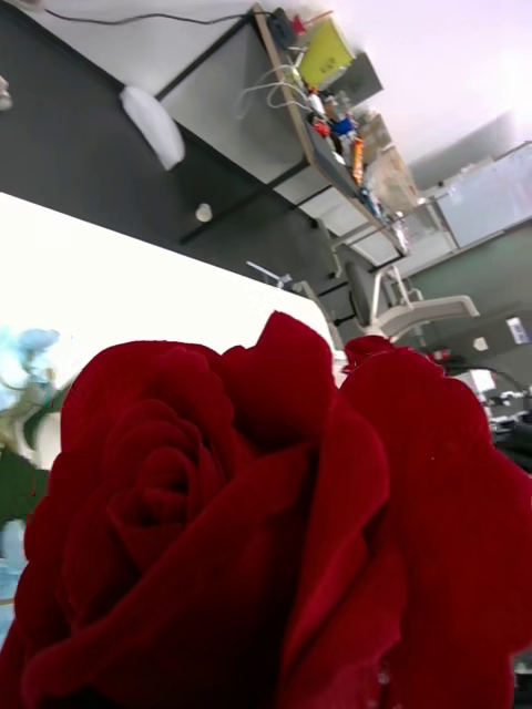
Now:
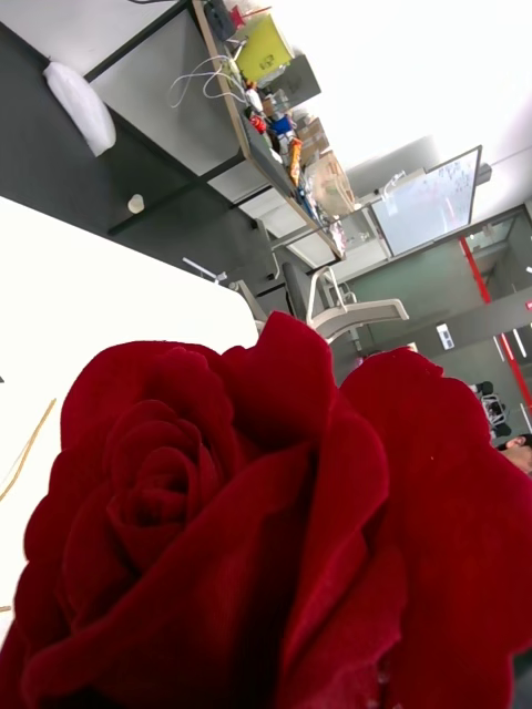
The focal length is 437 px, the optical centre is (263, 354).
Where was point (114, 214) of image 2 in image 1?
[183, 224]
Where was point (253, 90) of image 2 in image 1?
[314, 94]
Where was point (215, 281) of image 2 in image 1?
[278, 283]
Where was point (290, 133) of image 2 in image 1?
[352, 133]
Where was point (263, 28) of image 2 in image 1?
[323, 32]
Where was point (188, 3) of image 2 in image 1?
[251, 18]
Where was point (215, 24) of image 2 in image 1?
[277, 35]
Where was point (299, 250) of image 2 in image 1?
[362, 249]
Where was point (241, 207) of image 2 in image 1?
[301, 207]
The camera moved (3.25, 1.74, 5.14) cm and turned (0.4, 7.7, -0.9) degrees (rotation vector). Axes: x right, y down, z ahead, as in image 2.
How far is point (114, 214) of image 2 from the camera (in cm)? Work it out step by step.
Same point in image 1: (183, 224)
Lens distortion: small
Without the rotation = (183, 224) rotated by (-0.4, -7.7, 0.9) degrees = (123, 221)
Parallax in x = 123 − 114 = 9 px, too small to triangulate
Depth ≈ 195.5 cm
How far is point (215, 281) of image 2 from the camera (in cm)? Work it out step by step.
Same point in image 1: (278, 283)
Lens distortion: small
Without the rotation = (278, 283) rotated by (-0.4, -7.7, 0.9) degrees = (220, 286)
Parallax in x = 220 − 215 = 5 px, too small to triangulate
Depth ≈ 265.8 cm
